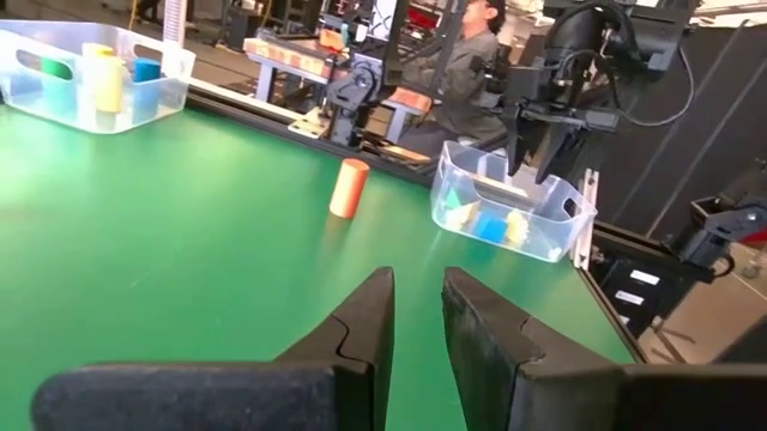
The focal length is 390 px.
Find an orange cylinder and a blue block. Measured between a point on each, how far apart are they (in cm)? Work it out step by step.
Orange cylinder: at (355, 169), depth ≈ 41.3 cm
Blue block: at (491, 226), depth ≈ 48.5 cm
Offset in the image plane ≈ 17.6 cm
Depth offset = 48.5 - 41.3 = 7.2 cm
Distance = √(offset in the image plane² + depth offset²) = √(17.6² + 7.2²) = 19.0 cm
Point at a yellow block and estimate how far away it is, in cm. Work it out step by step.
Position in the image: (108, 65)
Opposite edges: (107, 56), (107, 111)
Size in pixels = 111 - 56 = 55 px
True size ≈ 5.8 cm
Depth = focal length × true size / size in pixels = 390 × 5.8 / 55 = 41.1 cm
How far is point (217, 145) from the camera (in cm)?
50.1
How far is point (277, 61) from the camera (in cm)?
155.6
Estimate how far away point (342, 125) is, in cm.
58.8
